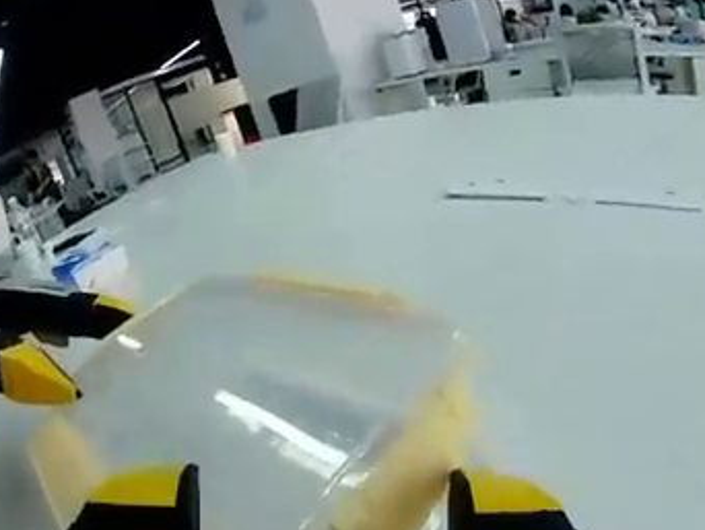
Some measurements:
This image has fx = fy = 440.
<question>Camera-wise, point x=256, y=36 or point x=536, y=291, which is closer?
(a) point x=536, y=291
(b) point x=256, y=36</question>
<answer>a</answer>
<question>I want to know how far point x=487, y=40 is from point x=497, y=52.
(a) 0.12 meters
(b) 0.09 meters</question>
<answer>a</answer>
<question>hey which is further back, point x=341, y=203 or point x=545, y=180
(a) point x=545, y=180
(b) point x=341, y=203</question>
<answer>b</answer>
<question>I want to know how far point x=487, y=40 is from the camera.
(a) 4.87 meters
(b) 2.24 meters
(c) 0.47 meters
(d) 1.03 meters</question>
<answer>b</answer>
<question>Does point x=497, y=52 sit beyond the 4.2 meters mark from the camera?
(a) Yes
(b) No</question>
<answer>b</answer>
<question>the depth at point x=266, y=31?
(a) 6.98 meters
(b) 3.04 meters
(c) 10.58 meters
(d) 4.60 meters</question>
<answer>b</answer>
